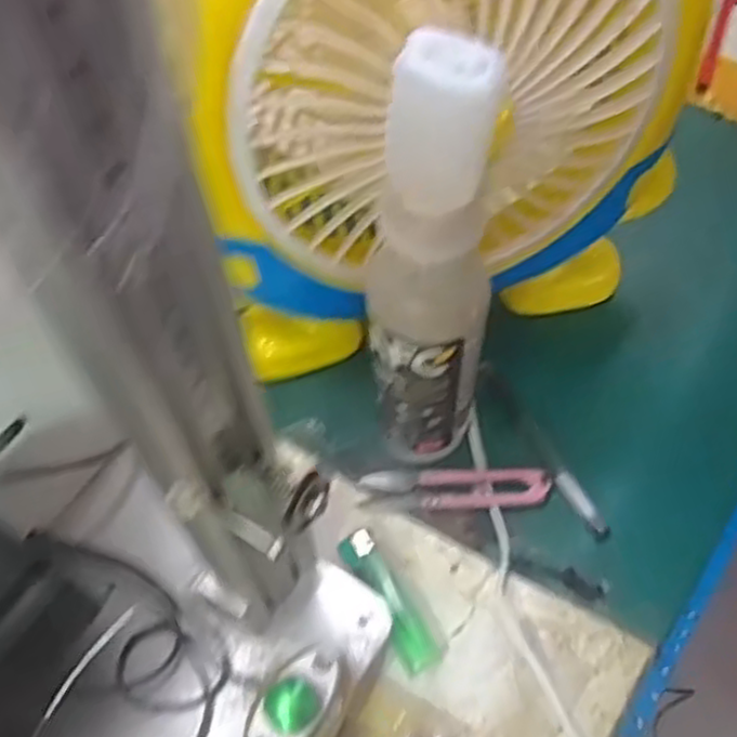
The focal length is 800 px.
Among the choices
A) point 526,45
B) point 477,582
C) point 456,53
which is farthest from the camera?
point 477,582

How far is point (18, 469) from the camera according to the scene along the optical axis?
1.168ft

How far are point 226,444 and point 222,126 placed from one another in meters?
0.146

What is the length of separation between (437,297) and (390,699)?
7.63 inches

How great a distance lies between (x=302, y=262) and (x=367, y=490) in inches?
4.87

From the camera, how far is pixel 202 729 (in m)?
0.345

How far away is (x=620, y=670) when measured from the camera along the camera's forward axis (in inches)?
14.23

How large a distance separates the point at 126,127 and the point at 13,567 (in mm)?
198

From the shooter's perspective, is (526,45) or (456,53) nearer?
(456,53)

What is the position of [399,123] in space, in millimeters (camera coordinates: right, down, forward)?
(10, -75, 271)

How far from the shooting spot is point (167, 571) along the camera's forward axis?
384 millimetres

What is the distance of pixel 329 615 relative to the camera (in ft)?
1.232

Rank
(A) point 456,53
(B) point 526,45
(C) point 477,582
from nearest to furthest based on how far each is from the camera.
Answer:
(A) point 456,53, (B) point 526,45, (C) point 477,582

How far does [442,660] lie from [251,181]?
237 mm

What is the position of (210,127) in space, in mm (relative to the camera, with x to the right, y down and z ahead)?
(-61, -91, 337)

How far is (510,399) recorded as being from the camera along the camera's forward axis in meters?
0.452

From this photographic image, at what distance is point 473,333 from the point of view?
0.346 meters

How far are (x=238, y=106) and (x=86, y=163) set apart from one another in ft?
0.639

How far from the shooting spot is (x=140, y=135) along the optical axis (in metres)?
0.155

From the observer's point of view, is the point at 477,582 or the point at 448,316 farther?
the point at 477,582

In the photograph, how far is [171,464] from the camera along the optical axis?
22.5 cm

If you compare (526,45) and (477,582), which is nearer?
(526,45)

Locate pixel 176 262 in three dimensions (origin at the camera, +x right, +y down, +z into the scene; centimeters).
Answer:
(-4.2, -2.2, 18.4)
